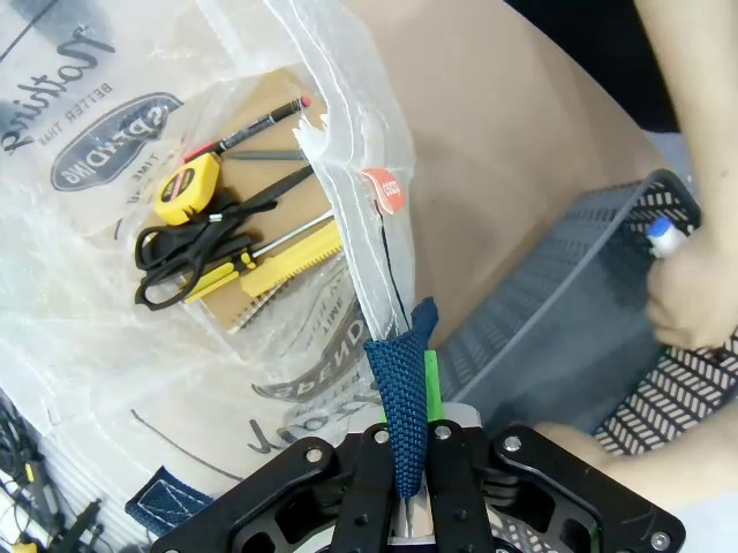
Query: Tell me if the surface at <407, 30> is nearer to the camera than 0.5m. Yes or no?
Result: yes
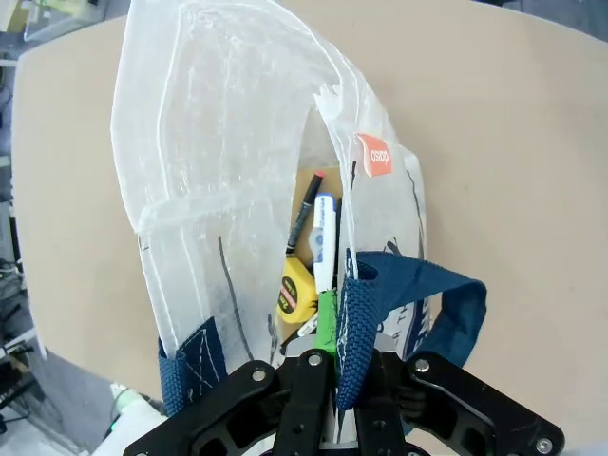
Query: Tell me if the black pen at pixel <304, 214> is nearer to the camera than 0.24m. Yes or no?
Result: no
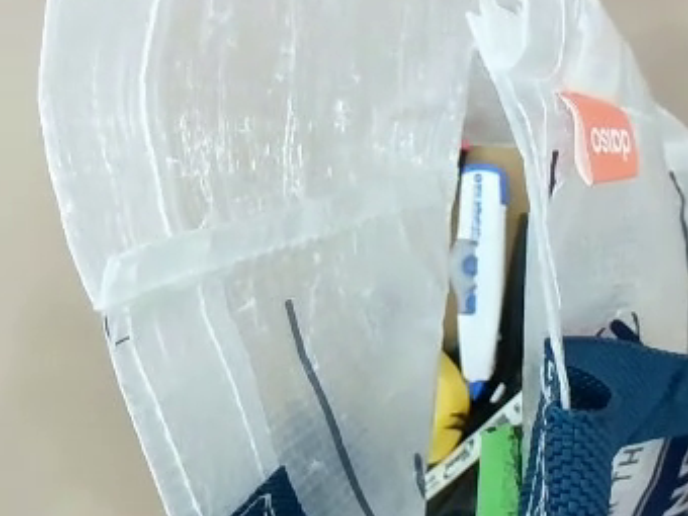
Query: Tell me if the orange tag at pixel <595, 138> is nearer to the camera than 0.3m. Yes or no?
Result: yes
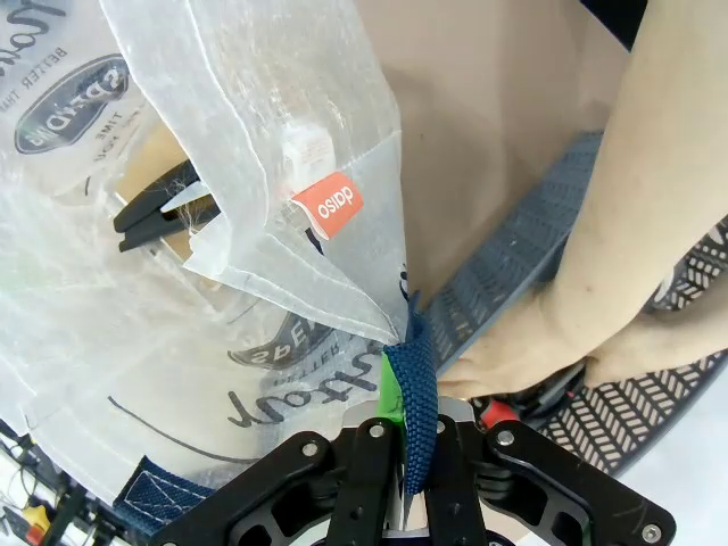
Query: Tell me if the surface at <532, 106> is nearer to the camera than 0.7m. Yes or no?
Result: yes
